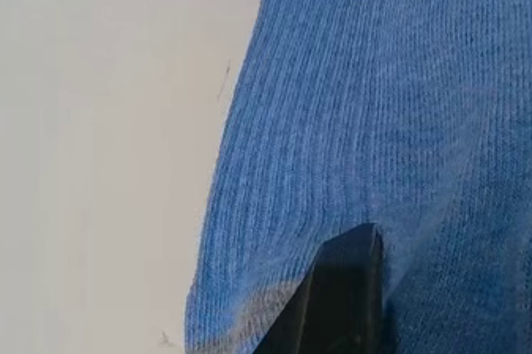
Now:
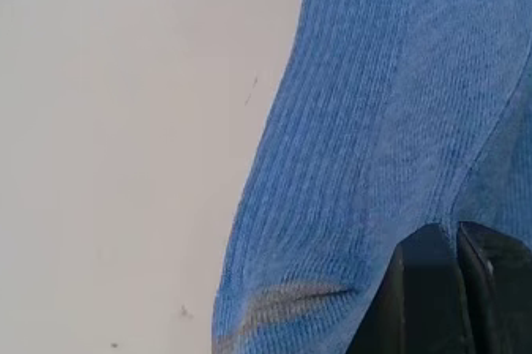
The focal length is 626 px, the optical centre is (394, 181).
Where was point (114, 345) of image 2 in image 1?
out of view
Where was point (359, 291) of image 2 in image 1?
hidden
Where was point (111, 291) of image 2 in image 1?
[91, 319]
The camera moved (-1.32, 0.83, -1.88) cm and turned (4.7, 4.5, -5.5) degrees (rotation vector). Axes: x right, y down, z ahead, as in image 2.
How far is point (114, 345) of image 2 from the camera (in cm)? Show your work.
Match in image 1: out of view, so can't triangulate
Estimated depth ≈ 14.1 cm
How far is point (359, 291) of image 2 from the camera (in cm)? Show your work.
Match in image 1: hidden, so can't triangulate
Estimated depth ≈ 11.4 cm
